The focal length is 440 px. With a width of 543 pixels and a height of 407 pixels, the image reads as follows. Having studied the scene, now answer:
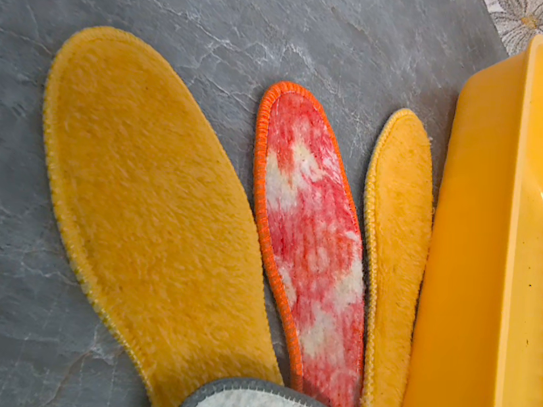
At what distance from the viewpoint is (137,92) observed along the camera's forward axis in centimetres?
17.7

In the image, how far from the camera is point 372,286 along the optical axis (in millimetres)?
255

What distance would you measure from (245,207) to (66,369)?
94 millimetres

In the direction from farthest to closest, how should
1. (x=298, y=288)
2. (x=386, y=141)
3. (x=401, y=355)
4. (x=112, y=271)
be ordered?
(x=386, y=141), (x=401, y=355), (x=298, y=288), (x=112, y=271)

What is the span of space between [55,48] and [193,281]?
0.095 metres

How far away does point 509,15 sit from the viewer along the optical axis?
496mm

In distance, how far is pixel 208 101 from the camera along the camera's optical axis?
0.688ft

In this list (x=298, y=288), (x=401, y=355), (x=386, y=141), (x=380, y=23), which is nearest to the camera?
(x=298, y=288)

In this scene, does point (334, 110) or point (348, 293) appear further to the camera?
point (334, 110)

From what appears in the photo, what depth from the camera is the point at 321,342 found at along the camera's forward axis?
0.732 ft

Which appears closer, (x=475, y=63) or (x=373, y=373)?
(x=373, y=373)

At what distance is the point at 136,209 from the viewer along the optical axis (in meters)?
0.171

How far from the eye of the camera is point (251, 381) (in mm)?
177

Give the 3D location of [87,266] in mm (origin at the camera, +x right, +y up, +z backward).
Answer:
(-64, -21, -158)

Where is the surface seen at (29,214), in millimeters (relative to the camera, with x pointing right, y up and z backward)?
(-80, -4, -154)

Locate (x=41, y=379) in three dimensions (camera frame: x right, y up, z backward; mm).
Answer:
(-75, -54, -148)

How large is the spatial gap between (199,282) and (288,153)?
0.081 m

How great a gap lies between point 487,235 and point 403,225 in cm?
5.3

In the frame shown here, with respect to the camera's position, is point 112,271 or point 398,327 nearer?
point 112,271

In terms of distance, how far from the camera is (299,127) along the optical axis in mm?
236

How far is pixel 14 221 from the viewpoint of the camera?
0.150m

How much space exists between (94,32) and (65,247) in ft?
0.248
